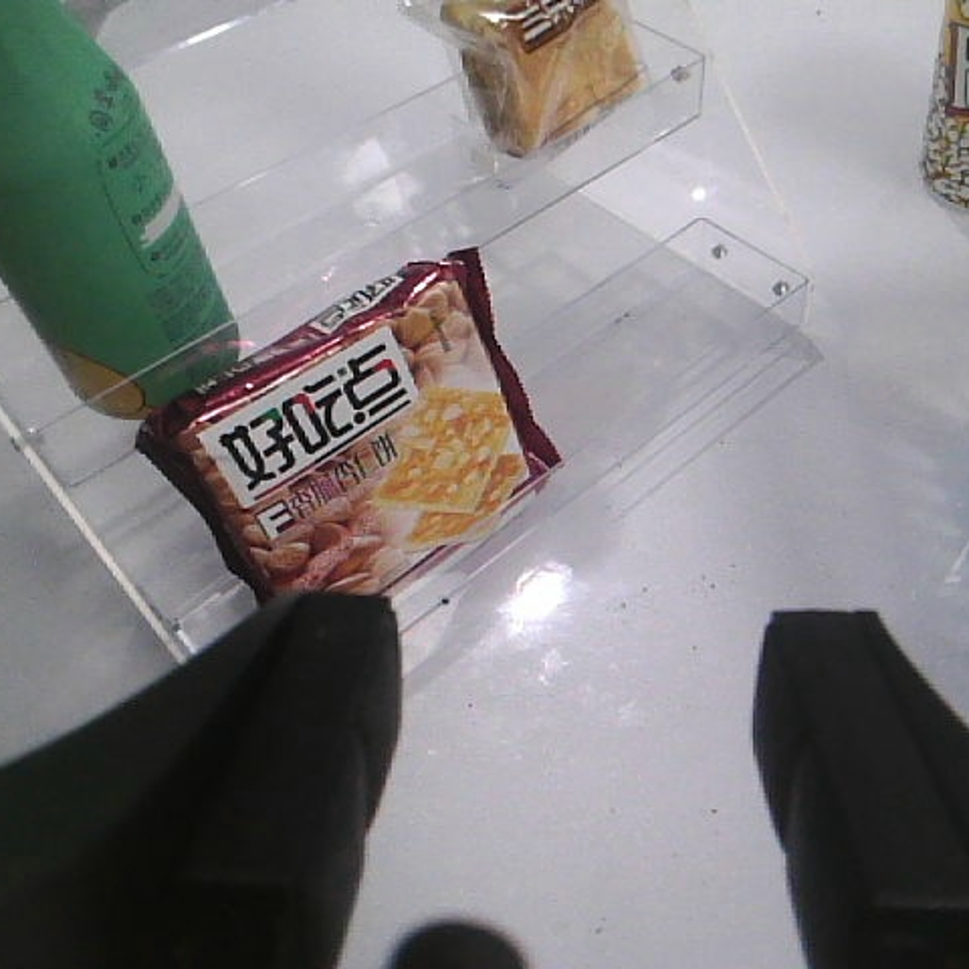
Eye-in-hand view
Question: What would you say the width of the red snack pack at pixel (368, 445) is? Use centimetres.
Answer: 13.6

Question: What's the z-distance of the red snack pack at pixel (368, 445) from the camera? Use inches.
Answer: 15.1

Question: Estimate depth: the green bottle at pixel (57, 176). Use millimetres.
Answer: 303

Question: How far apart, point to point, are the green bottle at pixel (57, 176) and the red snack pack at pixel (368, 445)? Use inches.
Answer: 5.4

